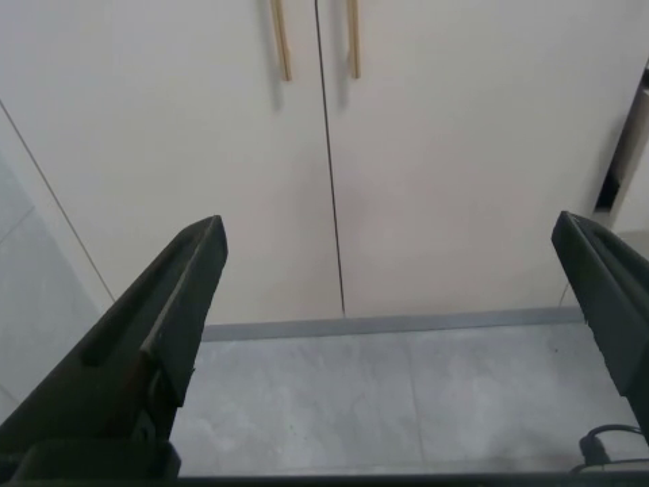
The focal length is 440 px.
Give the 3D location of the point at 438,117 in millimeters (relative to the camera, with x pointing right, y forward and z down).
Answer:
(156, 578, -171)

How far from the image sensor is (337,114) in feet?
1.897

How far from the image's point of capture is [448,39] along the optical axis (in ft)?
1.687

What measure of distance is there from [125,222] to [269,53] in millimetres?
348

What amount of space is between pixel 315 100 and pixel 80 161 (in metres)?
0.336

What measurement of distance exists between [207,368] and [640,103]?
876mm

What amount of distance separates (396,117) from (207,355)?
632mm

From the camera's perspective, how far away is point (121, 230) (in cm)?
70.2

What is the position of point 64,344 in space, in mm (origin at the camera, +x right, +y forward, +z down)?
(-409, 717, 159)

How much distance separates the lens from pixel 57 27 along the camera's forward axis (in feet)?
1.694

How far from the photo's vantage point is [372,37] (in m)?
0.516

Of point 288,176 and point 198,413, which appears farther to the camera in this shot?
point 198,413

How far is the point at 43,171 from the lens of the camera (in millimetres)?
632

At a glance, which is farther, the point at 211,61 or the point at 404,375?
the point at 404,375

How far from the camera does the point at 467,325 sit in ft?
2.984

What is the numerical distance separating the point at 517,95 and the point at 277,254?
0.434m

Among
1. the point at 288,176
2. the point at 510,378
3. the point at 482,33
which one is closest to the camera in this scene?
the point at 482,33

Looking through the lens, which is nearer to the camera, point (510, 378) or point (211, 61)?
point (211, 61)

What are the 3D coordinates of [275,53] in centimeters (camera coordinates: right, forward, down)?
(-5.7, 53.1, -22.8)

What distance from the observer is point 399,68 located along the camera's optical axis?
538 mm

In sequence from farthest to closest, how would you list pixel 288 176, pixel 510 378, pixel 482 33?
pixel 510 378 > pixel 288 176 > pixel 482 33

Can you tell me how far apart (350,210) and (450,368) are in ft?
1.335

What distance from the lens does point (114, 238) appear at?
712 mm
